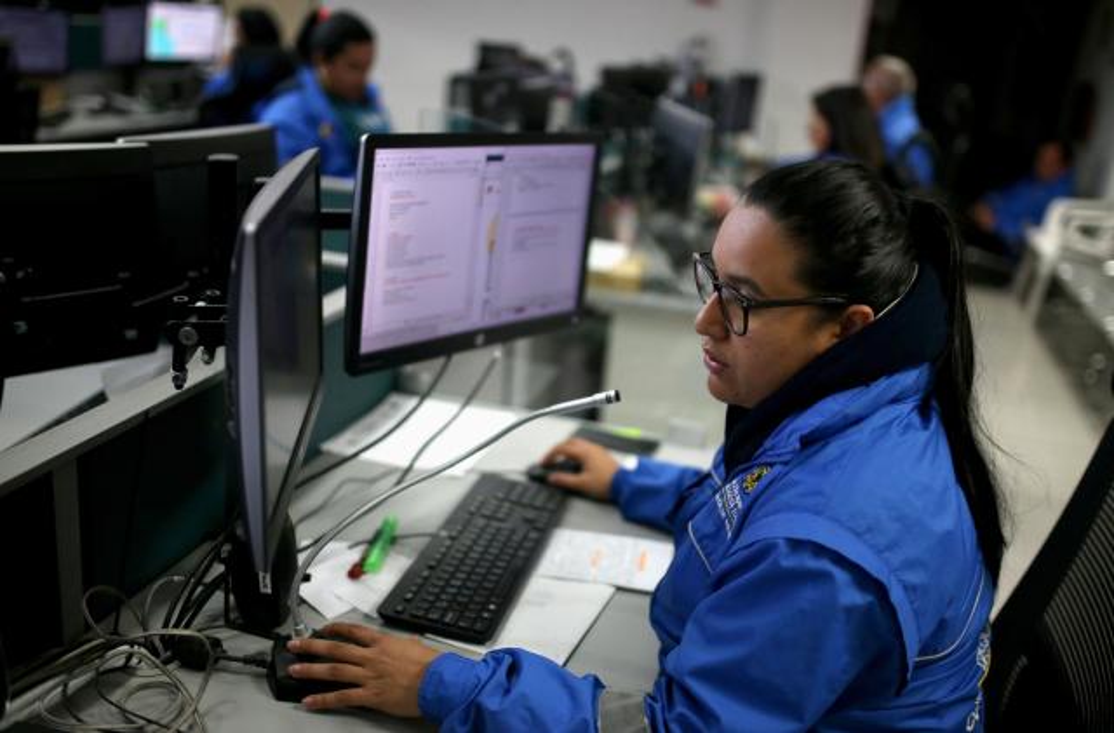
Would you say the black keyboard at column 476, row 561 or the computer monitor at column 275, row 359 is farther from the camera?
Answer: the black keyboard
Would you say the black eyeglasses at column 742, row 302 or the white paper on desk at column 422, row 432 is farther from the camera?
Answer: the white paper on desk
the depth at the second monitor at column 465, row 242? Report lengths in metres. No need to be exact.
Answer: 1.8 meters
What's the range from the camera to the power cord at column 387, row 432? Report lengths in metres. No need to be exact.
Answer: 1.9 meters
